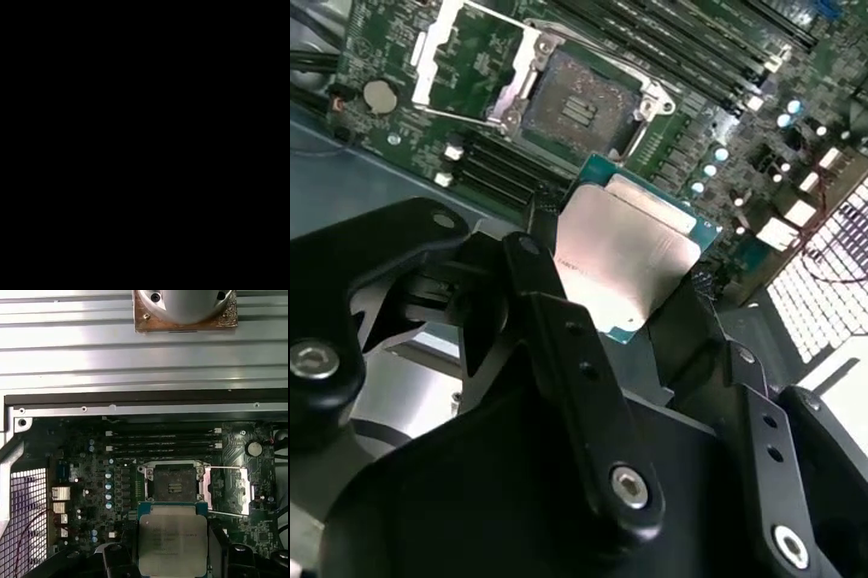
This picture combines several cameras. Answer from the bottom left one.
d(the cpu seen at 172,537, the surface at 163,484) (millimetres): 182
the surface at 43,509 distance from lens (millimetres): 295
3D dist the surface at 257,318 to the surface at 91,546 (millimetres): 421
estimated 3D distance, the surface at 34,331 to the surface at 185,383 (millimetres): 248
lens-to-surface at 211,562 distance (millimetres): 132
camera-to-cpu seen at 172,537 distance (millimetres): 148
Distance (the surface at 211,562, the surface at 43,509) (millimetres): 230
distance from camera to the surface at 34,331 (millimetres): 380
